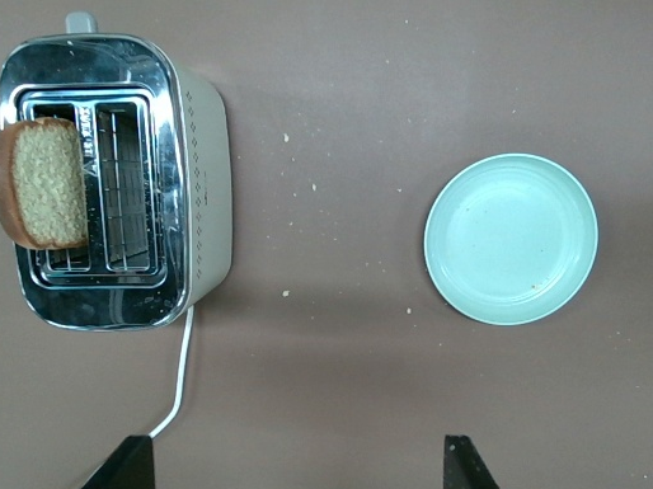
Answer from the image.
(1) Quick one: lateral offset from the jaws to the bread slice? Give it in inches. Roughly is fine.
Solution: Best guess: 9 in to the left.
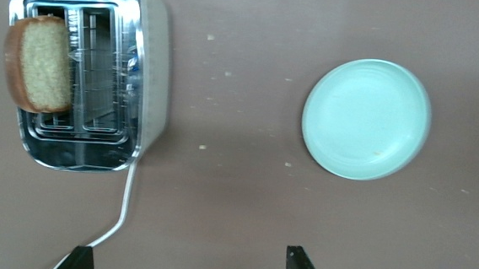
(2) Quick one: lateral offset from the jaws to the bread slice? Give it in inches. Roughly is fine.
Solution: Best guess: 7 in to the left.
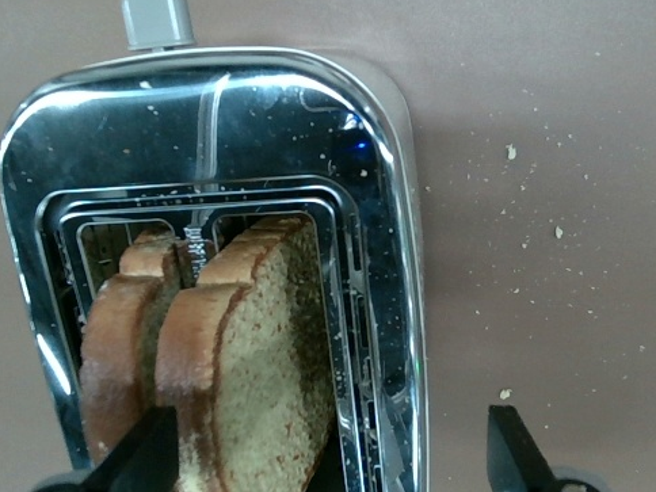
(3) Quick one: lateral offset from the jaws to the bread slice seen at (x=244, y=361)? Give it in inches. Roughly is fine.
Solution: Best guess: 1 in to the left.
